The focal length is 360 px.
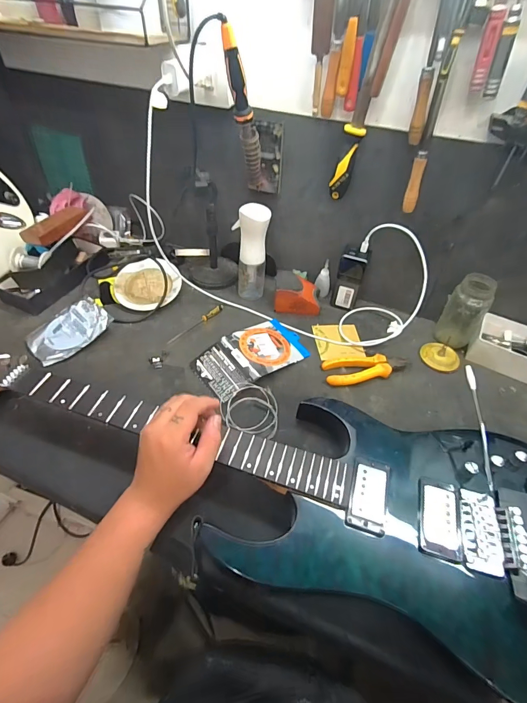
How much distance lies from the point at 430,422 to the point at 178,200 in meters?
0.699

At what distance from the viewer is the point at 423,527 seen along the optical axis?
0.426m

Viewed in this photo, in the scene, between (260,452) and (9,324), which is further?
(9,324)

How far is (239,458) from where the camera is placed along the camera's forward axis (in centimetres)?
46.5

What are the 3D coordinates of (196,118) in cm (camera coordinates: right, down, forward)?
(-12.6, -44.1, 67.6)

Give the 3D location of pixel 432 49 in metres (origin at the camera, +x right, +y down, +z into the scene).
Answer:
(0.227, -0.405, 0.479)

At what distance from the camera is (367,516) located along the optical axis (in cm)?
42.8

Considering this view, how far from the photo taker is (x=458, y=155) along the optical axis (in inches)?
22.07

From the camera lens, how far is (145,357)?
64.6cm

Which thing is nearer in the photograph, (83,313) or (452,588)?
(452,588)

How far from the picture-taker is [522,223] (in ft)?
1.908

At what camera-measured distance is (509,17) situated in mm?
432

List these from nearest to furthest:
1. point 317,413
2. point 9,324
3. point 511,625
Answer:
1. point 511,625
2. point 317,413
3. point 9,324

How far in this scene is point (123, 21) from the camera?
528 mm

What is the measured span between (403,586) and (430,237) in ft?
1.828

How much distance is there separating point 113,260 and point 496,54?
77.2 centimetres

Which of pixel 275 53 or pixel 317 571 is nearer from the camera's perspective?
pixel 317 571

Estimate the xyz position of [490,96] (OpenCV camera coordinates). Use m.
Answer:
(0.310, -0.348, 0.487)

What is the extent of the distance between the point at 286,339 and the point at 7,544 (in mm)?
1140

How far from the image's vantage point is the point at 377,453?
49.1cm

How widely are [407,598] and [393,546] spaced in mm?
49

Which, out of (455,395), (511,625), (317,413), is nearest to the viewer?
(511,625)

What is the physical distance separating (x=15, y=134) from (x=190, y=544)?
99.6 cm
